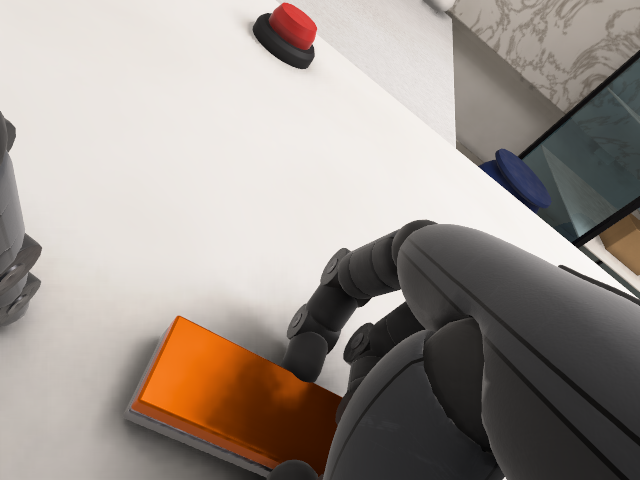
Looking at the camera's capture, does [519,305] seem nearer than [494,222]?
Yes

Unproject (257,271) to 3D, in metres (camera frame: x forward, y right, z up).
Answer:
(0.210, -0.028, -0.014)

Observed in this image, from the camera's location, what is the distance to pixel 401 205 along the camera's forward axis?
0.338 metres

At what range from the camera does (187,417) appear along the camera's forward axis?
0.442ft

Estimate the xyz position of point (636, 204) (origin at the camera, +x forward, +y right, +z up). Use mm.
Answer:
(1623, 1111, 125)

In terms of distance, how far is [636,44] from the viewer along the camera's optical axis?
7.464ft

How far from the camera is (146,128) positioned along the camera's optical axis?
227 mm

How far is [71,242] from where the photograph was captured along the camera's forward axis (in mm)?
165

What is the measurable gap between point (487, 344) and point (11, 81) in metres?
0.215

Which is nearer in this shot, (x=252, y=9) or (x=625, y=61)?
(x=252, y=9)

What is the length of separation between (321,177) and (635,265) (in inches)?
82.76

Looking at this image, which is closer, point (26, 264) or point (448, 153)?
point (26, 264)

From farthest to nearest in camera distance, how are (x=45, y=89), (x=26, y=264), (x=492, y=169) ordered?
(x=492, y=169) → (x=45, y=89) → (x=26, y=264)

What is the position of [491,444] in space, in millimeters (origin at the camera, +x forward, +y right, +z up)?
(72, 27, -32)

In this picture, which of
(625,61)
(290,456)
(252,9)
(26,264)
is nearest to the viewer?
(26,264)

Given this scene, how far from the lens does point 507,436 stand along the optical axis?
0.222 ft

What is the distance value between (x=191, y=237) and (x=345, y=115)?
0.222 meters

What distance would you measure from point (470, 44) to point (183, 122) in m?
2.697

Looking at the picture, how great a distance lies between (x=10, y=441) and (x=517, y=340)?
0.126m

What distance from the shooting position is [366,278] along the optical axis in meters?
0.156

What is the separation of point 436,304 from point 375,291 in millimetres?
60

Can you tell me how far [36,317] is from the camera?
14.2 cm

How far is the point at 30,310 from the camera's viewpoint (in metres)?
0.143
